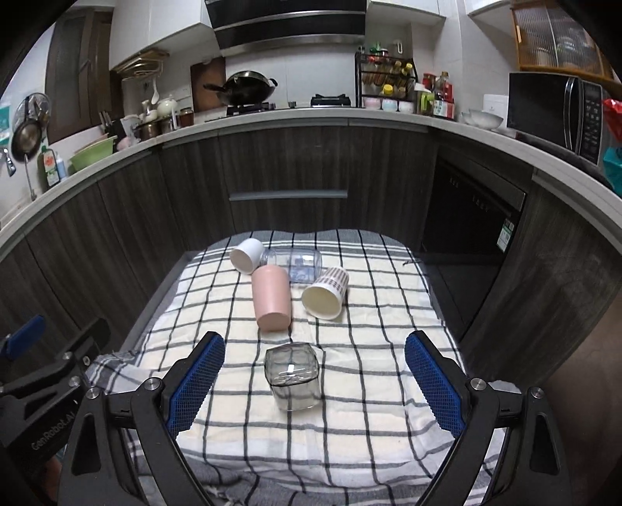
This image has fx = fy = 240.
<question>I want to know how far the spot at (263,300) is from the spot at (165,391).
A: 62.7 cm B: 115.6 cm C: 34.0 cm</question>
<answer>C: 34.0 cm</answer>
<question>Is it more than 40 cm from the camera to the spot at (137,330)?
A: Yes B: No</question>
<answer>A: Yes</answer>
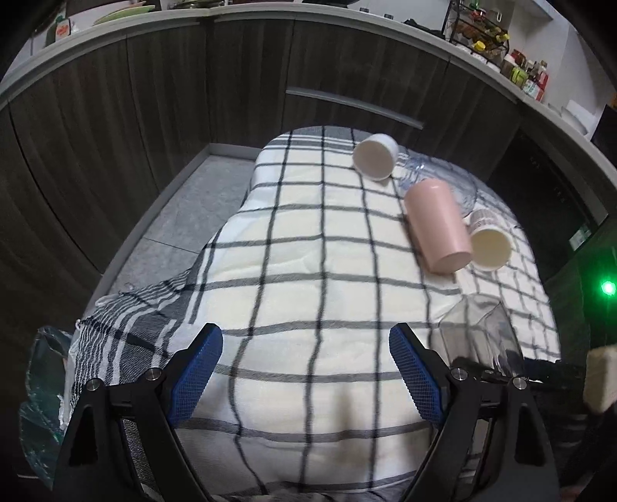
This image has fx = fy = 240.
<question>I want to know how far the spot at (128,373) is from the spot at (493,256).
A: 42.6 cm B: 24.4 cm</question>
<answer>A: 42.6 cm</answer>
<question>Is it more than 20 cm from the camera to the spot at (128,373)?
A: Yes B: No</question>
<answer>B: No</answer>
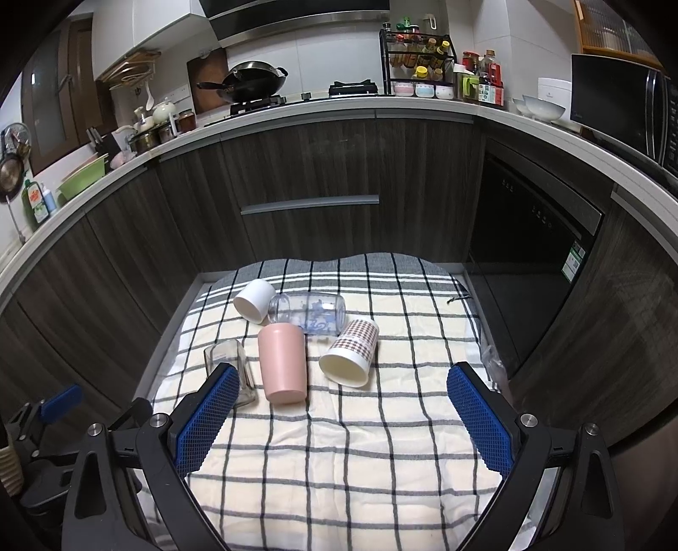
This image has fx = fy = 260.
<question>I want to know how far the spot at (140,163) is from the spot at (198,229).
A: 22.3 cm B: 10.7 cm C: 46.6 cm D: 5.1 cm</question>
<answer>C: 46.6 cm</answer>
<question>Is it more than 80 cm from the camera to the spot at (283,203)?
A: No B: Yes</question>
<answer>B: Yes</answer>
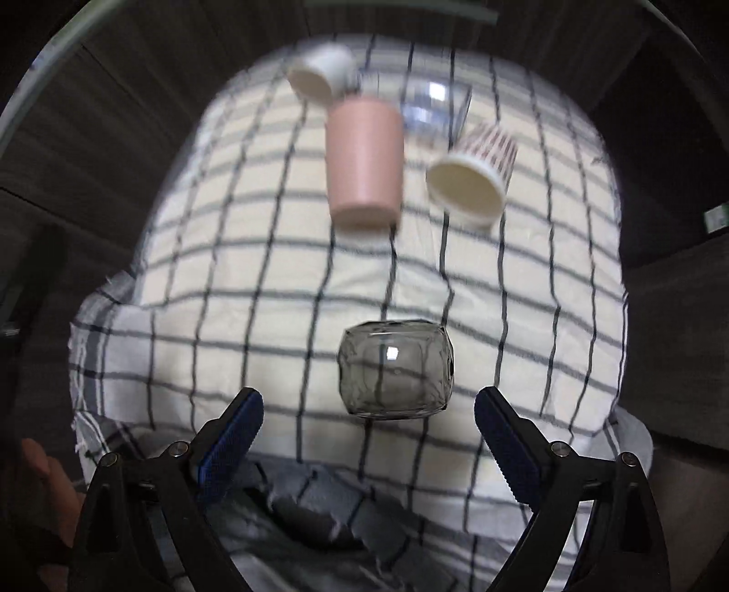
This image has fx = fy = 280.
<question>I want to know how far the spot at (587,302) is from the spot at (428,158).
A: 6.7 cm B: 12.5 cm C: 23.3 cm D: 43.4 cm</question>
<answer>C: 23.3 cm</answer>
<question>Is it more than 20 cm from the camera to the spot at (428,158)?
A: Yes B: No</question>
<answer>A: Yes</answer>
